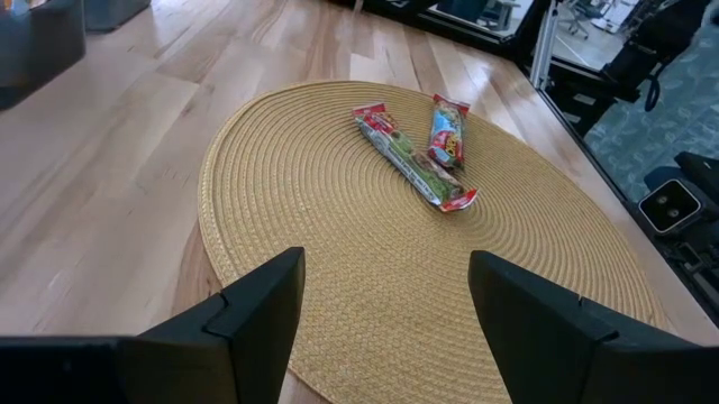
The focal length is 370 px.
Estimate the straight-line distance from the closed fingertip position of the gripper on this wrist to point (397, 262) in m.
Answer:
0.127

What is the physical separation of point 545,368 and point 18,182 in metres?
0.259

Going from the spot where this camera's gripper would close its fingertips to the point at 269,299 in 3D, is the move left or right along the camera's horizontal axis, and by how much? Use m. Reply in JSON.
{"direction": "left", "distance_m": 0.029}

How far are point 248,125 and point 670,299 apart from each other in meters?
0.380

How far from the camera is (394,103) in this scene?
0.391 m

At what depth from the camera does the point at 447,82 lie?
0.506 meters

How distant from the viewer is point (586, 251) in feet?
1.009

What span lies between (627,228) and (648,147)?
234.3cm

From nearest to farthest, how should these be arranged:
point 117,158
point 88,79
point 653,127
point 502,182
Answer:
point 117,158 < point 88,79 < point 502,182 < point 653,127

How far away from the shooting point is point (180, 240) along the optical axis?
0.200 m

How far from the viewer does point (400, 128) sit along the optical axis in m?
0.357

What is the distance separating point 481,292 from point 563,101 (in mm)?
803

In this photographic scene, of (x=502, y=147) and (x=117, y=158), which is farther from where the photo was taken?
(x=502, y=147)

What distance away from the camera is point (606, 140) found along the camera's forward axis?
2.496m

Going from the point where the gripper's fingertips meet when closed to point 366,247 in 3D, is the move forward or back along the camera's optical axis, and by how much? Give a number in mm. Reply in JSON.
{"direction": "forward", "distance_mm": 126}

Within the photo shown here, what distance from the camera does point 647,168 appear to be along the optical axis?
213.7 centimetres

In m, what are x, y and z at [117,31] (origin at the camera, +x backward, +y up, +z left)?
(-0.336, 0.162, 0.229)

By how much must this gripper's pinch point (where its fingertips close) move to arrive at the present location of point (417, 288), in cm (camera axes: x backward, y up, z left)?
(-11.5, -3.3, -2.4)

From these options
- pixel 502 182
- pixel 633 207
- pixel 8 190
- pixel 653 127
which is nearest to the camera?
pixel 8 190

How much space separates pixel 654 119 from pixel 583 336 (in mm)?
2810

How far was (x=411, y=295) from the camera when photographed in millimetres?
219

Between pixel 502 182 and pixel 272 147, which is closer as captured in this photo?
pixel 272 147

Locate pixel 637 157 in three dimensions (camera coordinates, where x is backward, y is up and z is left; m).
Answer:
(-2.226, 0.296, -1.704)

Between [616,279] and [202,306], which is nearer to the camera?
[202,306]

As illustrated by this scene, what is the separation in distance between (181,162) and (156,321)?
0.115 meters

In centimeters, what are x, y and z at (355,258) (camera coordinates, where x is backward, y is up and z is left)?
(-22.7, -3.3, 0.4)

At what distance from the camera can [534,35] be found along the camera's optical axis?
665 millimetres
